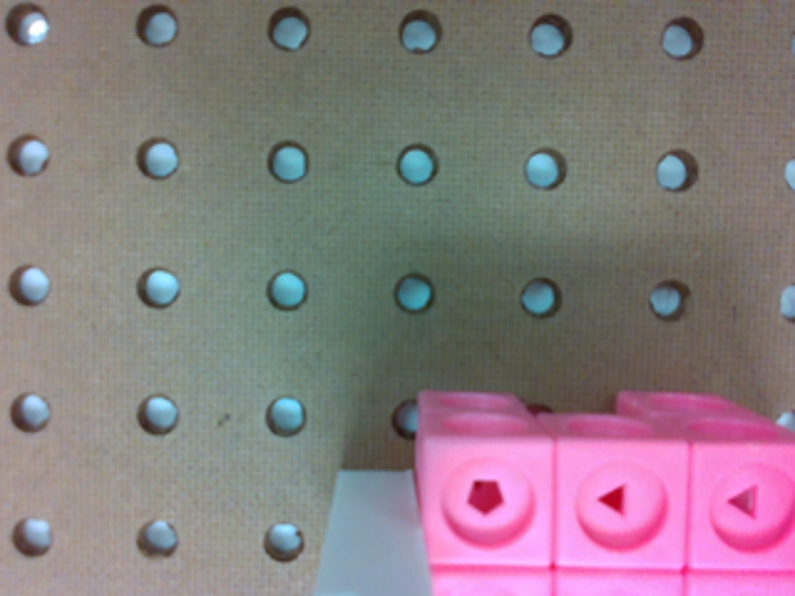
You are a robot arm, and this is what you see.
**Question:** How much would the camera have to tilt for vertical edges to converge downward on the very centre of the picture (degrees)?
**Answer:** 3

